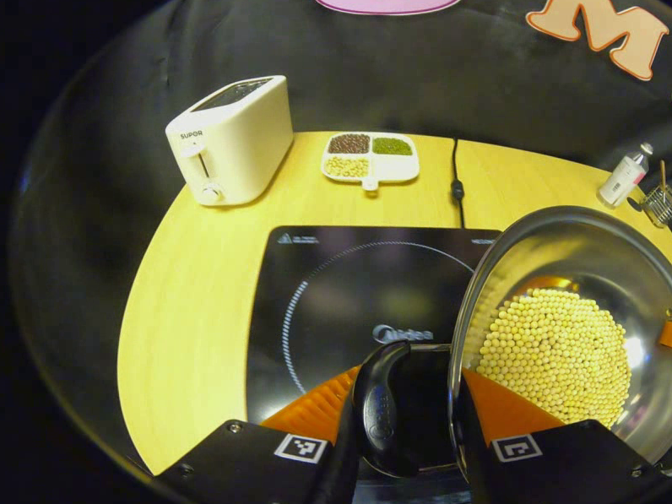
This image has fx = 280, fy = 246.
point <451, 285> or point <492, 192> farther away:
Point <492, 192>
point <575, 379> camera depth:
12.0 cm
depth reading for point <303, 360>:
21.0 cm
depth of point <205, 134>:
28.1 cm
point <536, 193> observed depth:
38.1 cm
point <257, 188> depth from viewpoint:
37.7 cm
